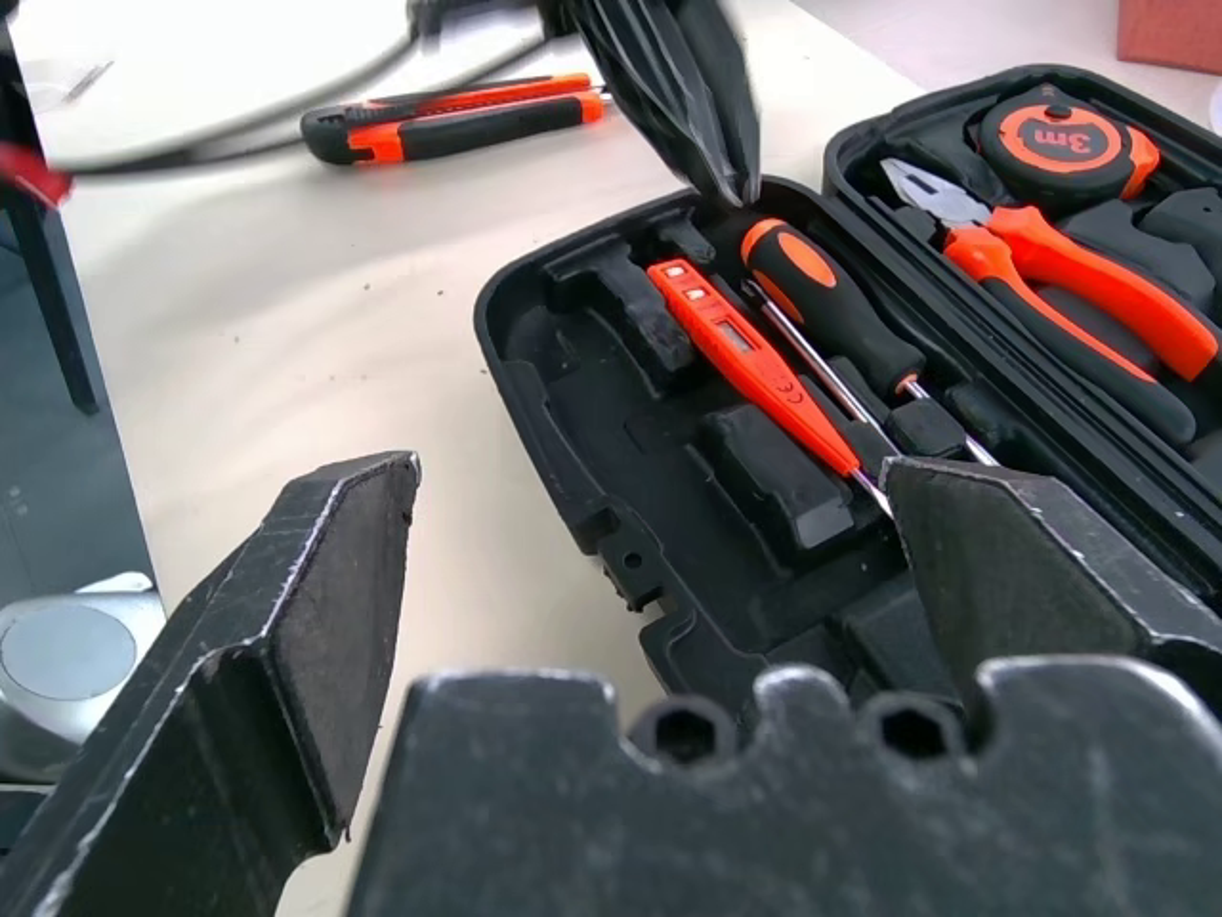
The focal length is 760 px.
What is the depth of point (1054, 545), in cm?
6.7
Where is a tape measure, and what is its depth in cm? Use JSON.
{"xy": [1058, 153], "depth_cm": 28.9}
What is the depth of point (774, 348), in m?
0.24
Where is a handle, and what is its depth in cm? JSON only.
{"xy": [795, 272], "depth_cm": 26.4}
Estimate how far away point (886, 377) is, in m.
0.24
